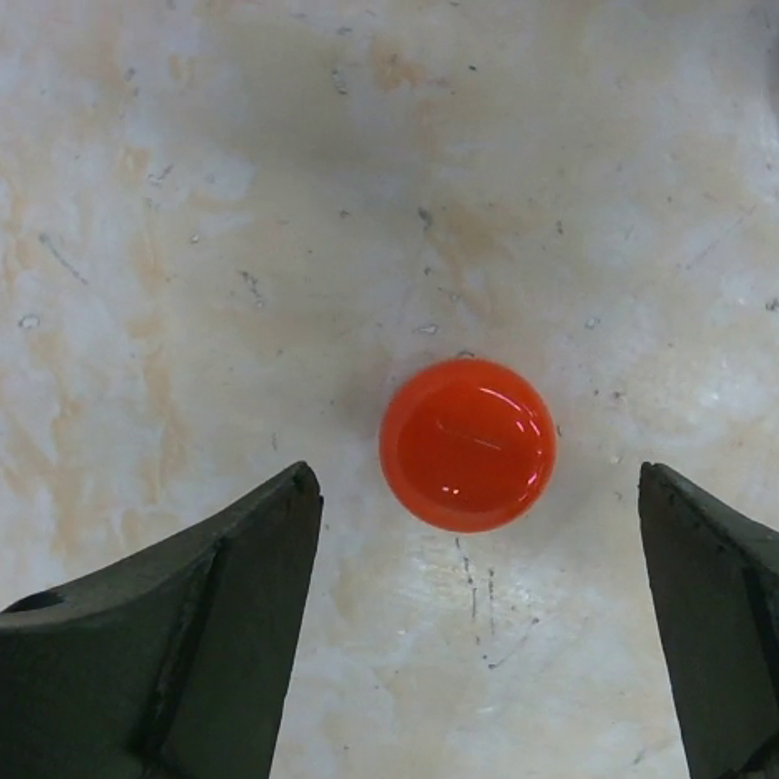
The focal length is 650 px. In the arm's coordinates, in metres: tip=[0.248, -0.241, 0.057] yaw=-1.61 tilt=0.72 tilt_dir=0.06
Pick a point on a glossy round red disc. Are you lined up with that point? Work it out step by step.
Glossy round red disc: at (465, 432)
Where the gripper would land if lowered vertically: (489, 457)
Gap right in the picture ~ -0.006 m
Gap up in the picture ~ 0.007 m
Picture right, in the arm's axes = (cos(yaw), sin(yaw)) = (cos(-1.61), sin(-1.61)) = (-0.039, -0.999)
Picture up, in the arm's axes = (-sin(yaw), cos(yaw)) = (0.999, -0.039)
Move = gap right * picture right + gap up * picture up = -0.006 * (-0.039, -0.999) + 0.007 * (0.999, -0.039) = (0.007, 0.006) m
Goal = tip + move = (0.248, -0.241) + (0.007, 0.006) = (0.255, -0.235) m
Length of the move = sqrt(0.007**2 + 0.006**2) = 0.009 m
Lined up (within 0.02 m)? 0.009 < 0.02, so yes
